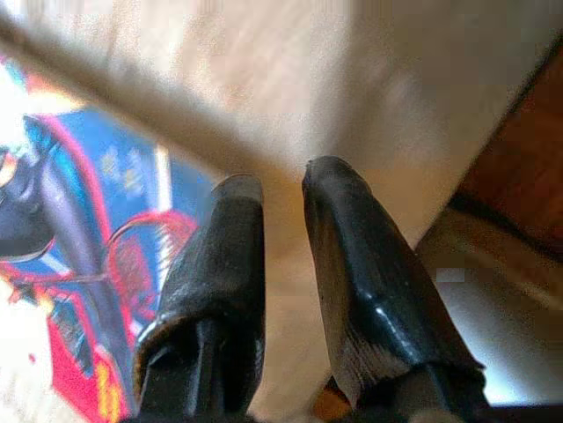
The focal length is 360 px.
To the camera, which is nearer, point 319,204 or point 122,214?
point 319,204

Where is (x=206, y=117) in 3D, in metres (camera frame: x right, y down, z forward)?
(-0.028, -0.034, 0.131)

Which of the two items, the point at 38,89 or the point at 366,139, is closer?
the point at 366,139

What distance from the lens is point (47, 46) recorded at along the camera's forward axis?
5.77 inches

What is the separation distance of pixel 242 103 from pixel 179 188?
3.8cm

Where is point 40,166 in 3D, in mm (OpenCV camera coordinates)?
(-99, -17, 144)

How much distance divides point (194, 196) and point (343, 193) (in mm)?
63

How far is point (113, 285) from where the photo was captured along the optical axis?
148mm

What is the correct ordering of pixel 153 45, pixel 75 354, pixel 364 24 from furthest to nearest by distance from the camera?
1. pixel 75 354
2. pixel 153 45
3. pixel 364 24

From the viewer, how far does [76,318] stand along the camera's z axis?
6.38 inches

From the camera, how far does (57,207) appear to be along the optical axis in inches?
5.77

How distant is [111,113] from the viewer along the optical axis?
0.422ft

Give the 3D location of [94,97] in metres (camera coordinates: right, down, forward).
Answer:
(-0.073, -0.044, 0.137)

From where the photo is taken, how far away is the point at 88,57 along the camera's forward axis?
0.462 feet

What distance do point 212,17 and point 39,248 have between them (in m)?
0.127

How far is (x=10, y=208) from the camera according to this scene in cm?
15.7

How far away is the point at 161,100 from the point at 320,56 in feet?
0.212

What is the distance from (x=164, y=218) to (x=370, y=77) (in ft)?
0.282

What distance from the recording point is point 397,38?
0.343ft

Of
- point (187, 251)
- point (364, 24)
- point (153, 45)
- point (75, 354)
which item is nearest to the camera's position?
point (187, 251)

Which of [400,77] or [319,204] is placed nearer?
[319,204]

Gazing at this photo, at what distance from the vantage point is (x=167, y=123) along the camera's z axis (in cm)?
13.7

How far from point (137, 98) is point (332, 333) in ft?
0.387
